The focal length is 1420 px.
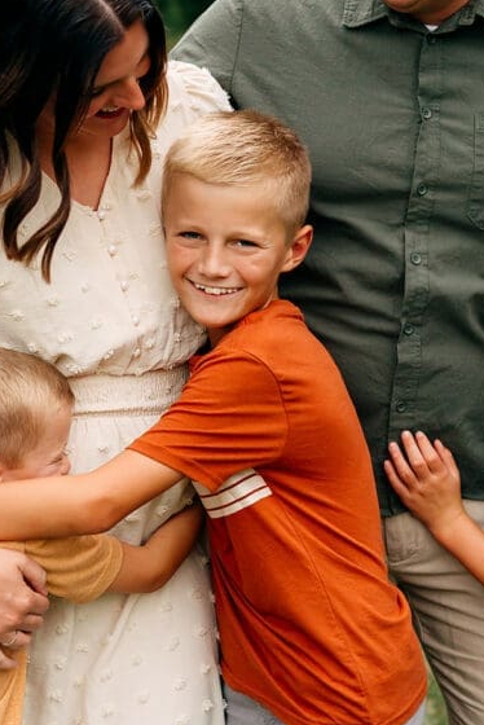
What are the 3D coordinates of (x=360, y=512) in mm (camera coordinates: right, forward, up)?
(209, 2532, -264)

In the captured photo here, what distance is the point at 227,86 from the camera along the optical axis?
2.81m

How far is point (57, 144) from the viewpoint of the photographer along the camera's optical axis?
7.60 feet

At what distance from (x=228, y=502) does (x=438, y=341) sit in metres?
0.60

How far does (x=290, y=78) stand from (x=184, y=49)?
10.1 inches

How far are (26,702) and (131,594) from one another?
26 centimetres

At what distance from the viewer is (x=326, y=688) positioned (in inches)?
98.1

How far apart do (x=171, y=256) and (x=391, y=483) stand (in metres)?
0.70

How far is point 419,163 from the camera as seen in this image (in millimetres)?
2713

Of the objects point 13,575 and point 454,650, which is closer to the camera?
point 13,575

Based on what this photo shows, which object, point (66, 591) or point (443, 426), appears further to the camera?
point (443, 426)

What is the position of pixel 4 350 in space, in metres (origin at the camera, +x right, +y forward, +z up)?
(-0.39, 2.33, 0.02)

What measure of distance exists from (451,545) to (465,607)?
165mm

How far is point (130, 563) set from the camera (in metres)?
2.40

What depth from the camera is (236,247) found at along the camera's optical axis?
2.43 metres

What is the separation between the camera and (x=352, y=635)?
8.17ft

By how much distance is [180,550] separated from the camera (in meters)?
2.51

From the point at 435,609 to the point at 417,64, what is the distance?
1.09 m

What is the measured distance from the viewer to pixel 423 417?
9.26 feet

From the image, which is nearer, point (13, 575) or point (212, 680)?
point (13, 575)

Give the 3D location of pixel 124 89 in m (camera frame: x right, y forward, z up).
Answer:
(-0.19, 2.33, 0.45)
